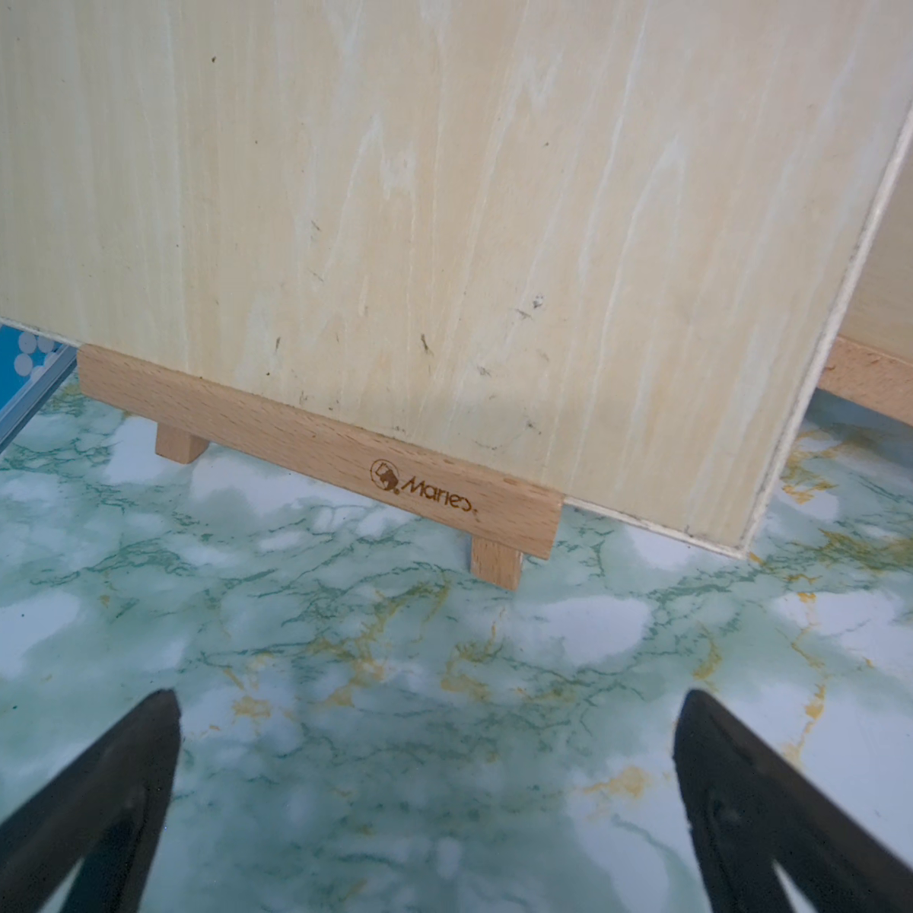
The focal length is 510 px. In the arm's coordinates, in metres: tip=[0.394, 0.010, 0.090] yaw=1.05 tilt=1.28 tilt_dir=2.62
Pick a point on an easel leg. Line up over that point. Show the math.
Easel leg: at (495, 568)
Spot straight below the gripper: (417, 821)
Gap right in the picture ≈ 0.030 m
Gap up in the picture ≈ 0.072 m
Picture right, in the arm's axes = (cos(yaw), sin(yaw)) = (cos(1.05), sin(1.05)) = (0.498, 0.867)
Picture up, in the arm's axes = (-sin(yaw), cos(yaw)) = (-0.867, 0.498)
Move = gap right * picture right + gap up * picture up = 0.030 * (0.498, 0.867) + 0.072 * (-0.867, 0.498) = (-0.047, 0.062) m
Goal = tip + move = (0.394, 0.010) + (-0.047, 0.062) = (0.347, 0.072) m
Distance to move = sqrt((-0.047)^2 + 0.062^2) = 0.078 m
Lined up before the move (within 0.02 m)? 0.078 >= 0.02, so no
